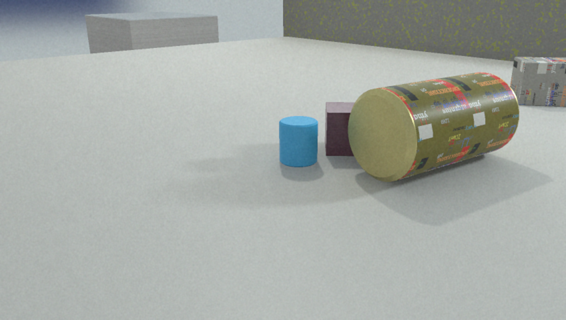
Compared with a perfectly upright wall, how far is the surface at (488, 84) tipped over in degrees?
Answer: 60
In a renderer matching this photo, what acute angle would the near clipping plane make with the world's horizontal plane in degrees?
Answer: 70
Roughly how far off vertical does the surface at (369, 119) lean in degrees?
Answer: 0
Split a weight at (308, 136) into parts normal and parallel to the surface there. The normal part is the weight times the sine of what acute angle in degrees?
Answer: 0
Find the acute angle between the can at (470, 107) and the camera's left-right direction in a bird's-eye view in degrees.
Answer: 33
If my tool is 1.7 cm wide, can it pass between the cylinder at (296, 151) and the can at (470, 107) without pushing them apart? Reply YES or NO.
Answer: YES
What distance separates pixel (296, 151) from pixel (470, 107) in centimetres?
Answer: 12.9
